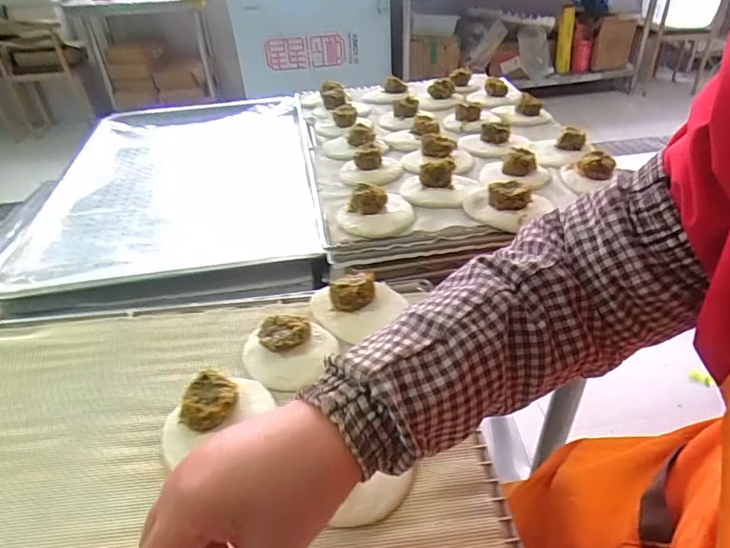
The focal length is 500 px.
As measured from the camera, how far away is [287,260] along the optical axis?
0.571m

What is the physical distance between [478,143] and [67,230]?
59.0 centimetres

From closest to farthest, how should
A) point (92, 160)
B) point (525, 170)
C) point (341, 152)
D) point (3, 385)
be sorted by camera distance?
point (3, 385) → point (525, 170) → point (341, 152) → point (92, 160)

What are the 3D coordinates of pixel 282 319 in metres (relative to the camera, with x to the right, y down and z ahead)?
(-0.074, 0.041, 0.450)

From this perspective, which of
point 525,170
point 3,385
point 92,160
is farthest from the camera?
point 92,160

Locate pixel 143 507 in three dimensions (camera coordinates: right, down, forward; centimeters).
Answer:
(-14.9, 15.7, 34.1)

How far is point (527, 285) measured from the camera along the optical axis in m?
0.284

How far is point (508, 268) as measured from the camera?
0.292 meters

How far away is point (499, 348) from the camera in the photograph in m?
0.265

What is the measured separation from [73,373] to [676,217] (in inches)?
18.63

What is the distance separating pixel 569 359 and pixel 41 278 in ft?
1.845

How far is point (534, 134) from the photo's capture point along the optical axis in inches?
29.92

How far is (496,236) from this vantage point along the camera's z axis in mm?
549

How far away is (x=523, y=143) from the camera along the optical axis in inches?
28.77

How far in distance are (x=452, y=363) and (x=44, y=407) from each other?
35.0 centimetres

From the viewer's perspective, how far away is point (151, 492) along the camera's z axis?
1.150 ft

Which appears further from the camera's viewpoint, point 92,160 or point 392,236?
point 92,160

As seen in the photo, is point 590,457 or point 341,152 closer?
point 590,457

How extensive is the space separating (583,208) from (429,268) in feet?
0.829

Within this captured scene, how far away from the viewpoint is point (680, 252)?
255 millimetres

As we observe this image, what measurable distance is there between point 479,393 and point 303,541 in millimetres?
113

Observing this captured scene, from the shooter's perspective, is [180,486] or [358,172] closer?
[180,486]

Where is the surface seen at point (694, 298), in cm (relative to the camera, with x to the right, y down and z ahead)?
(18.1, 1.3, 26.5)
